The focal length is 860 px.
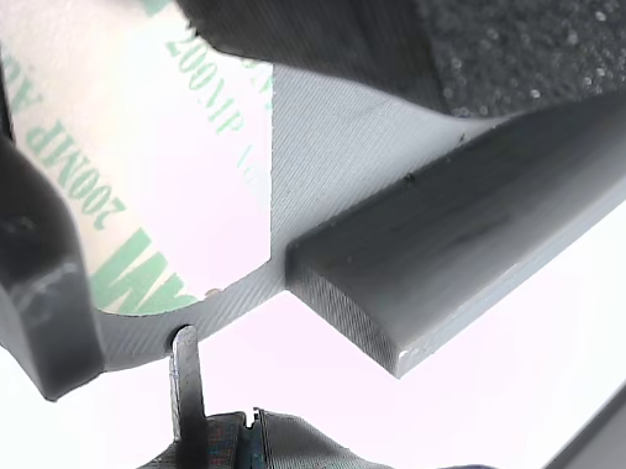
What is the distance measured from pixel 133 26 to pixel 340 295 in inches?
1.87

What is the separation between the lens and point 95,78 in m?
0.073

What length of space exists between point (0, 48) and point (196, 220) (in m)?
0.035

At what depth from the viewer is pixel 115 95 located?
0.250 ft

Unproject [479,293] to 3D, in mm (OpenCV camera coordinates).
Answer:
(22, 8, 111)

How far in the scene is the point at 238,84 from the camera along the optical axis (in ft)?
0.285

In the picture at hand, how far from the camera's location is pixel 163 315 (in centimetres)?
9.9

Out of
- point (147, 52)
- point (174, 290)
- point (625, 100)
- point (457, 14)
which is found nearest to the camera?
point (457, 14)

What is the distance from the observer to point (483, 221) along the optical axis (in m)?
0.119

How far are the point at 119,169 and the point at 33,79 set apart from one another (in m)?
0.016

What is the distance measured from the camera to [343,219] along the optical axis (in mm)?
115

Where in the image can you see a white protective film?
[131, 146]

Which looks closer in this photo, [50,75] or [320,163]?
[50,75]

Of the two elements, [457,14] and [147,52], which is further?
[147,52]

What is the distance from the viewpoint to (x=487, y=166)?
127mm

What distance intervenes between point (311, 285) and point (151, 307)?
2.4 centimetres

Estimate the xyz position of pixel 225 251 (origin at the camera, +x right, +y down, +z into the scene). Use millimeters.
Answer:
(-10, 2, 100)

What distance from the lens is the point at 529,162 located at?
0.424 ft
